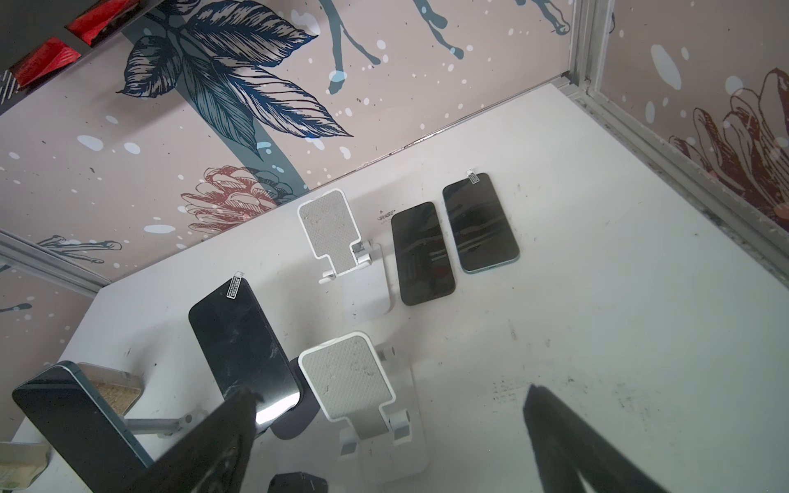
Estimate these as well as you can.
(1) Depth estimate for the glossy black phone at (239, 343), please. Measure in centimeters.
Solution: 29.3
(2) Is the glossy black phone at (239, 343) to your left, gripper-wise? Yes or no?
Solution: yes
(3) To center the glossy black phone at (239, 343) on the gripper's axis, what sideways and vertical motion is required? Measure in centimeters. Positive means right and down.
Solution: -16.0, 13.4
